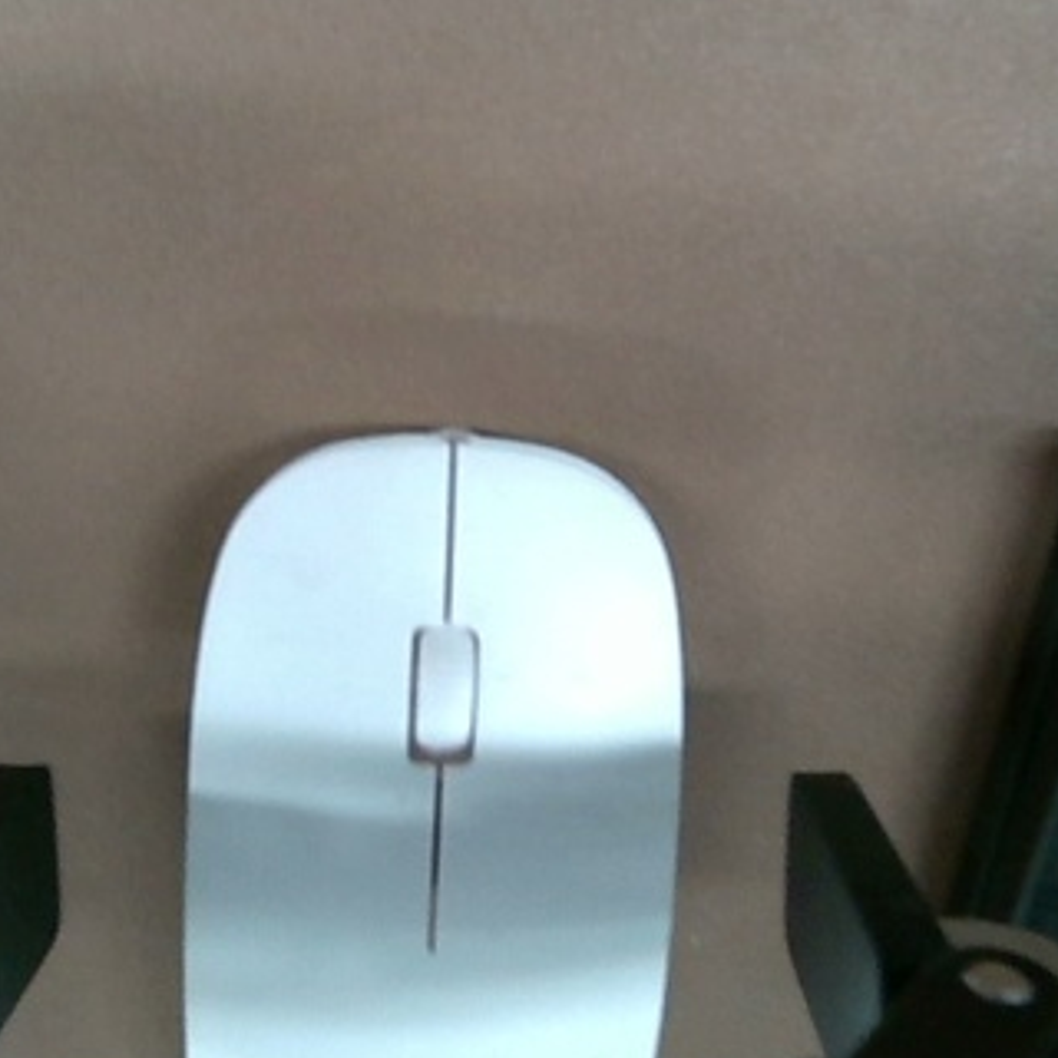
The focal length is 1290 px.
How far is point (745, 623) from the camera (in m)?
0.163
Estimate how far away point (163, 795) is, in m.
0.165
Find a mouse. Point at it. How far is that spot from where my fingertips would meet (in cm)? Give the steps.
Where the fingertips would meet: pixel (422, 859), depth ~ 16.4 cm
Mouse: pixel (438, 689), depth ~ 13.9 cm
Ahead = object depth - fingertip depth = 13.9 - 16.4 = -2.5 cm
Right of the fingertips ~ 0.3 cm
Down from the fingertips ~ -2.8 cm
Distance = sqrt(ahead**2 + right**2 + down**2) = sqrt((-2.5)**2 + 0.3**2 + (-2.8)**2) = 3.8 cm
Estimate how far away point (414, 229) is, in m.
0.151
